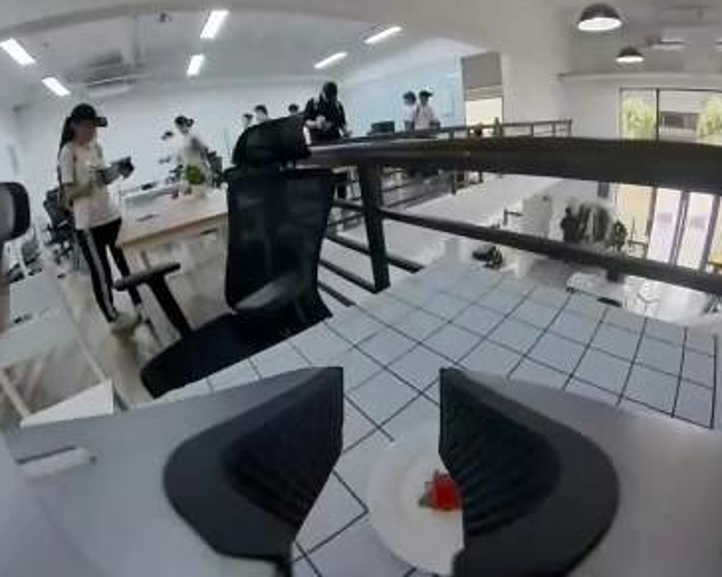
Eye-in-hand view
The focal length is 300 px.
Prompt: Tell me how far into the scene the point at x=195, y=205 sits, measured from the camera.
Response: approx. 1835 millimeters

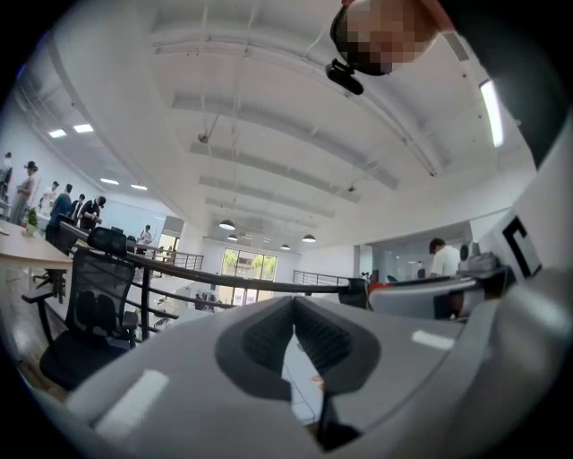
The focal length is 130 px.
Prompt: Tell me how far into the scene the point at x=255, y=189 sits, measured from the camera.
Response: approx. 4721 millimeters

